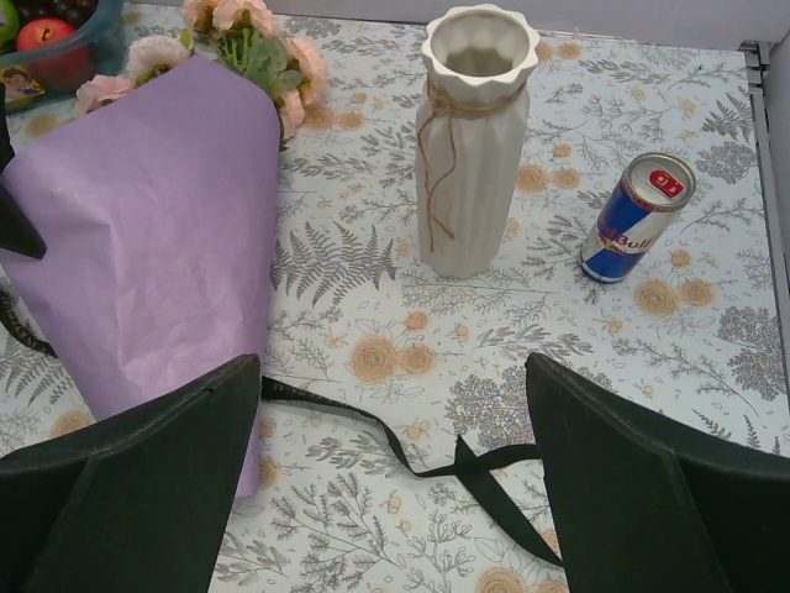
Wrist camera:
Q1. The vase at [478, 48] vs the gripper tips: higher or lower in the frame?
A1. In the frame, the vase at [478, 48] appears higher than the gripper tips.

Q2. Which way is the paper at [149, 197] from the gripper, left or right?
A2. To reach the paper, the hand has to go left.

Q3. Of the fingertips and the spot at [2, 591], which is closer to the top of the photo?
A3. The fingertips are nearer the top of the photo than the spot at [2, 591].

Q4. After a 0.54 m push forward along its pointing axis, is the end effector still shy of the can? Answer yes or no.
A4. no

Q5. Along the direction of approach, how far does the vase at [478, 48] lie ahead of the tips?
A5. The axial distance from the jaws to the vase is 0.250 m.

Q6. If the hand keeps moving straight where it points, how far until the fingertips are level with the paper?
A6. In the gripper's forward direction, the gap from the tips to the paper measures 0.223 m.

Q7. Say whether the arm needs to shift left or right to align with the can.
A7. From the hand's current position, the can is to the right.

